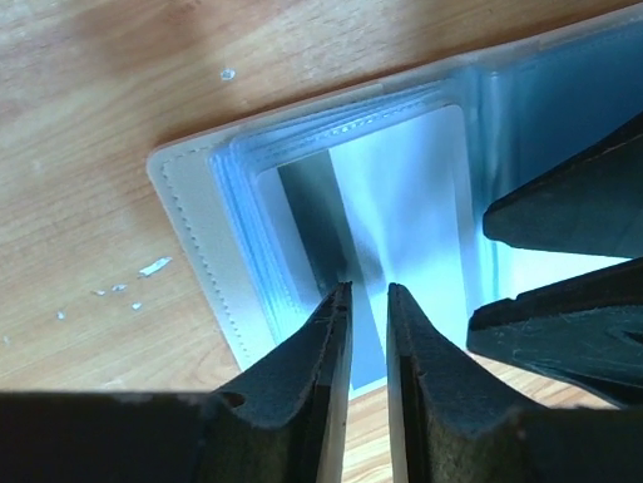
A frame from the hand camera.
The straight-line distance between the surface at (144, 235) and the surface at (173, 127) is 30 millimetres.
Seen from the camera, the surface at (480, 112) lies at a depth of 141 millimetres.
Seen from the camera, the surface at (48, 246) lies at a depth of 136 millimetres.
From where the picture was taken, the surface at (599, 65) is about 143 millimetres away.
